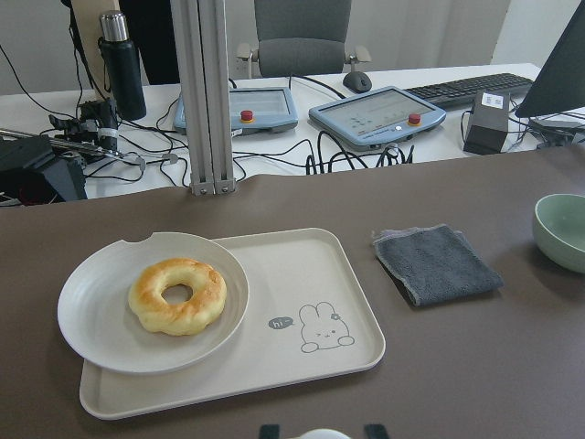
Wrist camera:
How far off is the point at (82, 330) from whoever took this picture? [cm] Approximately 44 cm
How far off is the point at (210, 334) from whoever took this picture? [cm] Approximately 46 cm
How far off is the point at (538, 204) from whoever took this picture? [cm] Approximately 58 cm
How far off is the point at (253, 253) from whoever took this picture? [cm] Approximately 56 cm
How far off is the point at (433, 224) from whoever took this picture? [cm] Approximately 63 cm
